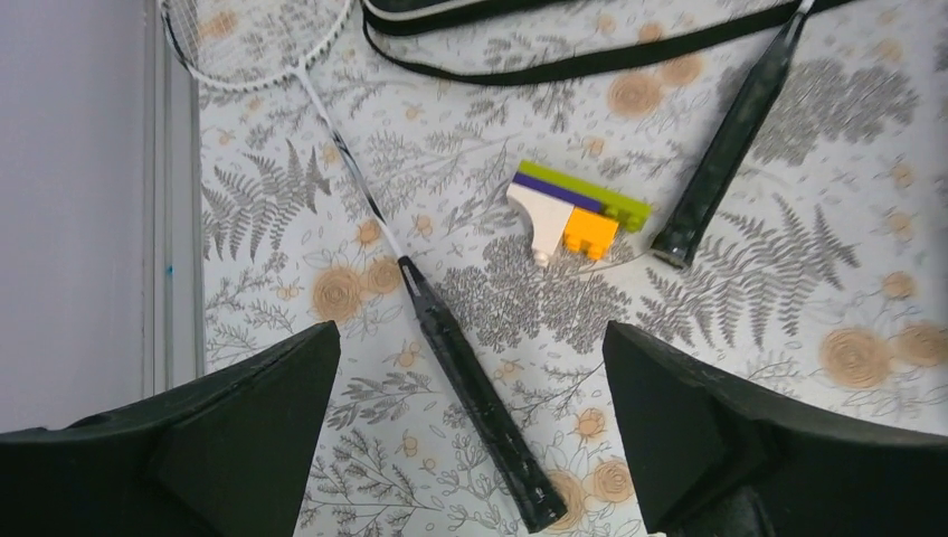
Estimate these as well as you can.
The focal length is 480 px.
- If this photo were cut into a left photo and a right photo, which one, left or right, would the thin black strap at (x=640, y=55) mostly be missing from?
(A) right
(B) left
- (B)
- Turning the picture 90 degrees clockwise into portrait, which half would hold the thin black strap at (x=640, y=55), the top or bottom?
(A) bottom
(B) top
- (A)
